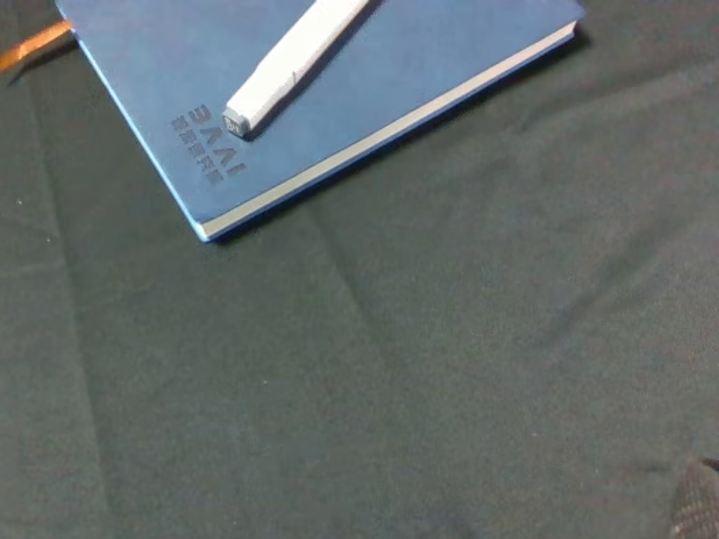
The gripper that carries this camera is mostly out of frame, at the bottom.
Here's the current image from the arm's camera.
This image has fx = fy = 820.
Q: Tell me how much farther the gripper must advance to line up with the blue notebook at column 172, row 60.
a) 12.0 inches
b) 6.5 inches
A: a) 12.0 inches
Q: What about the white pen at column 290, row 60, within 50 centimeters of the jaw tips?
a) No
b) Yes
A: b) Yes
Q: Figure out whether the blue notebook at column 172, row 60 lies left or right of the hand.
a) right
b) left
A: b) left
